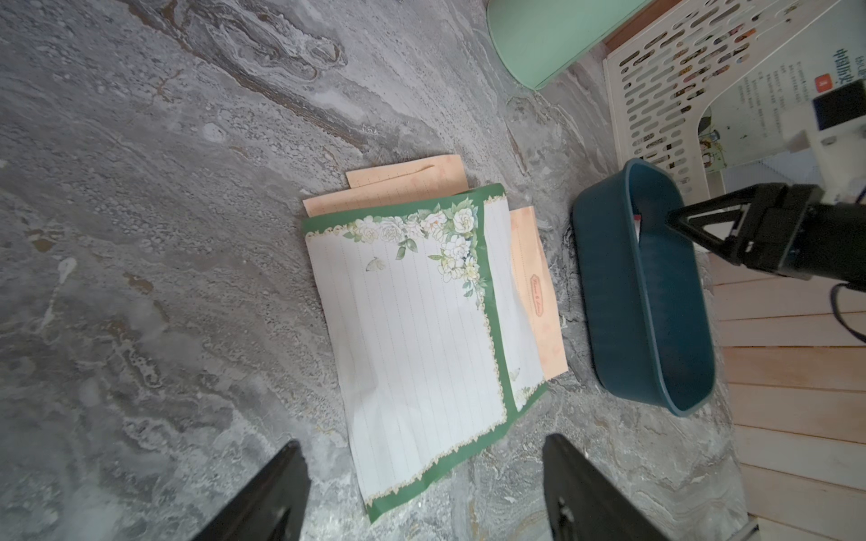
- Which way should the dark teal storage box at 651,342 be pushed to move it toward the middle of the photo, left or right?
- Left.
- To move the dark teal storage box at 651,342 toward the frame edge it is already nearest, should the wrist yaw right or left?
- Left.
